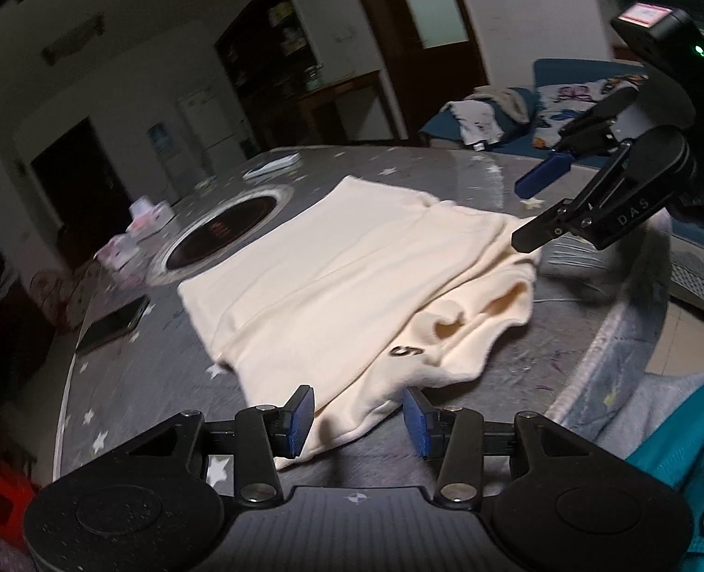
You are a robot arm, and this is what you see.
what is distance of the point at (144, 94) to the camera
around 3630 mm
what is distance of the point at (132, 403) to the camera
around 276 mm
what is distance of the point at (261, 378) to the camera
around 218 mm
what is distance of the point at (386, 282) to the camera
around 256 mm
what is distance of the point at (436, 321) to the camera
around 207 mm
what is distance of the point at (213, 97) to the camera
around 3899 mm
